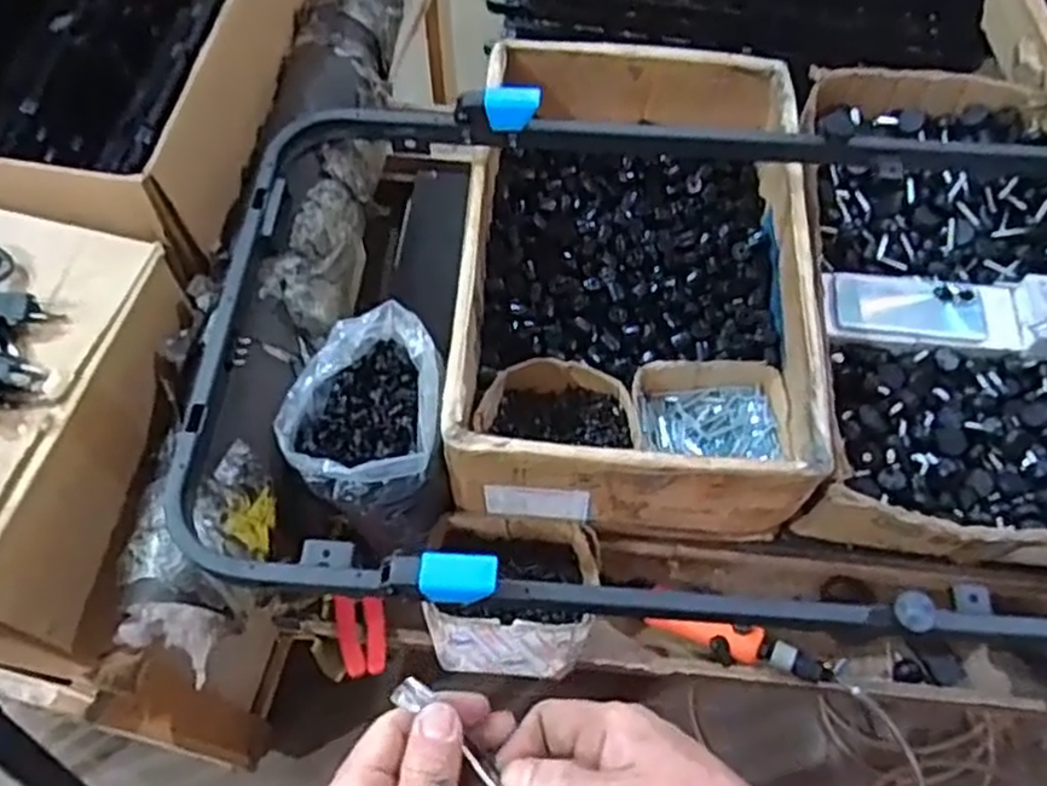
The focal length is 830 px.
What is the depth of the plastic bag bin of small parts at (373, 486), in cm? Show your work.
Edge pixels: (386, 300), (386, 554)
Actual size: about 24.9 cm
Size in the image = 554 - 300 = 254 px
Depth = focal length * actual size / size in the image = 830 * 24.9 / 254 = 81.4 cm
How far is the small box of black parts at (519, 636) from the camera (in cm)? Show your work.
Edge pixels: (423, 618), (593, 618)
Actual size: about 16.6 cm
Size in the image = 593 - 423 = 170 px
Depth = focal length * actual size / size in the image = 830 * 16.6 / 170 = 81.0 cm
